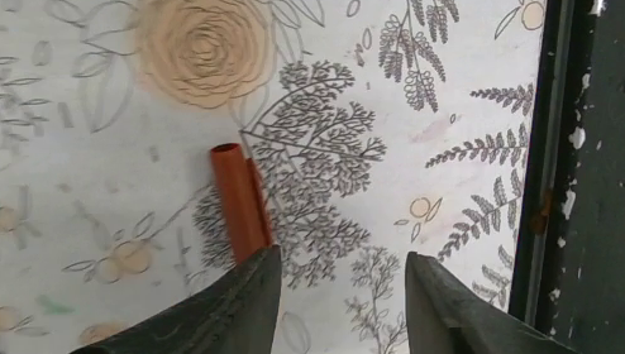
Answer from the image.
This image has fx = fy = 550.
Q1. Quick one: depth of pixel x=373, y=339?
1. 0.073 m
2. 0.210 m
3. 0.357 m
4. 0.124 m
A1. 2

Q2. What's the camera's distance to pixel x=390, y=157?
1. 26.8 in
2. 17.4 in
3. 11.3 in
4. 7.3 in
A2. 4

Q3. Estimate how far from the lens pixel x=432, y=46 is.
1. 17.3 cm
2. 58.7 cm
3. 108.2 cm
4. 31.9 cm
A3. 1

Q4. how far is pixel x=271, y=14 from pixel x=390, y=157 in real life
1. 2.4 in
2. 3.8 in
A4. 1

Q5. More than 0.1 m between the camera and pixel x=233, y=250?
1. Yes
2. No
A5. 1

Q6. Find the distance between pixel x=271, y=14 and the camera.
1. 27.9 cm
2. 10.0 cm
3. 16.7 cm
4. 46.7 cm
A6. 3

